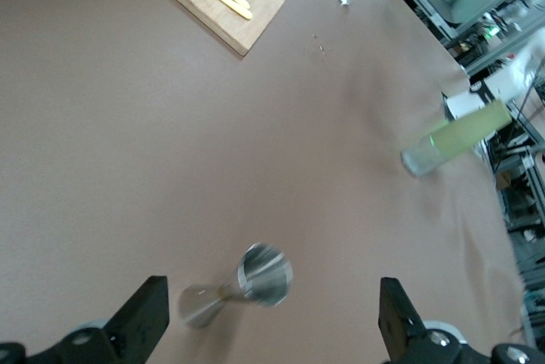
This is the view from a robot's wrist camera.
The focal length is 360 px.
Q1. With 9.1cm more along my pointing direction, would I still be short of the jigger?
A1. yes

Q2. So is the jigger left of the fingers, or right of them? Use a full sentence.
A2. Horizontally, the jigger is offset from the gripper to the left.

